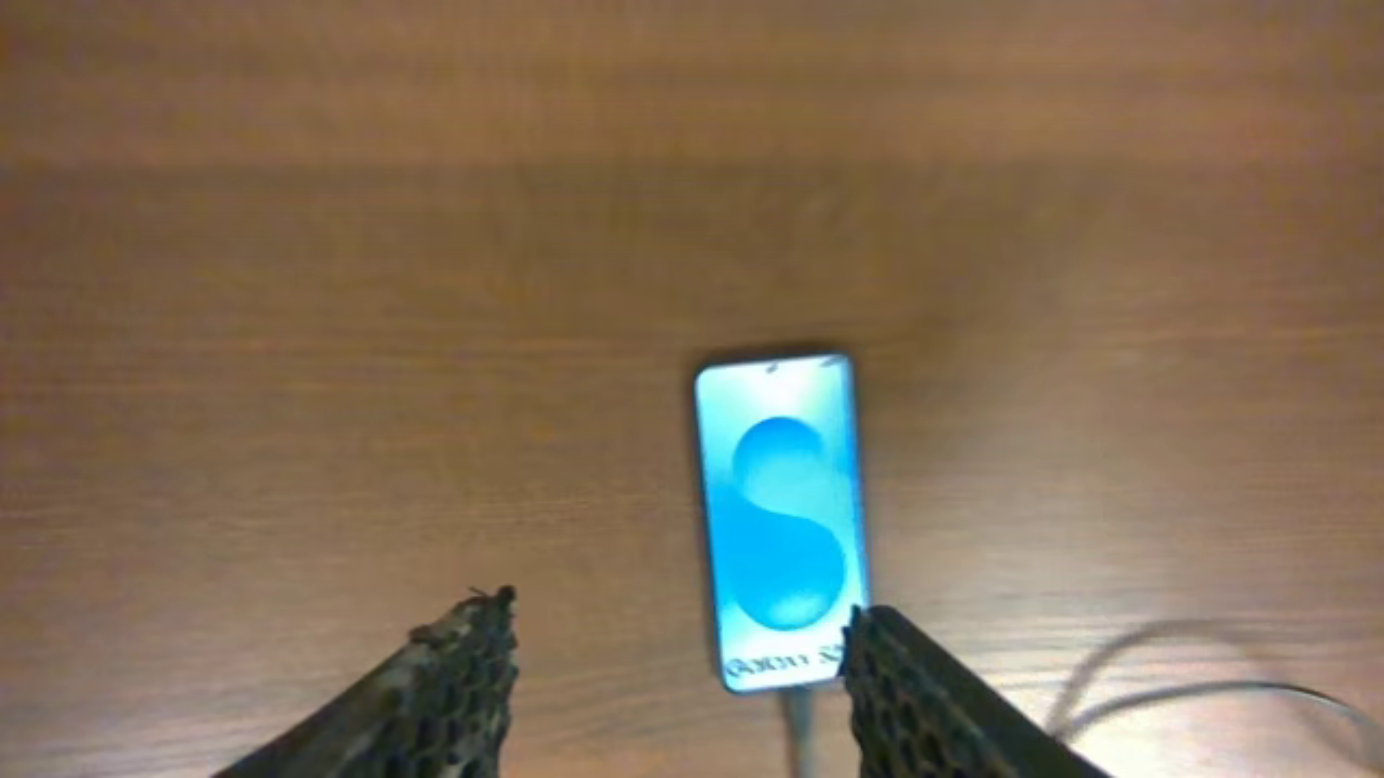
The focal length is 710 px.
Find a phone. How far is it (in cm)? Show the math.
Pixel: (775, 403)
Edges: (771, 358), (799, 683)
Size in the image = sqrt((799 - 771)**2 + (683 - 358)**2) = 326 px
True size ~ 15.7 cm
Distance = focal length * true size / size in the image = 710 * 15.7 / 326 = 34.2 cm
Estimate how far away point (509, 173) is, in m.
0.322
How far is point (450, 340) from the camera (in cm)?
32.1
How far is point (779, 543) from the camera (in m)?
0.333
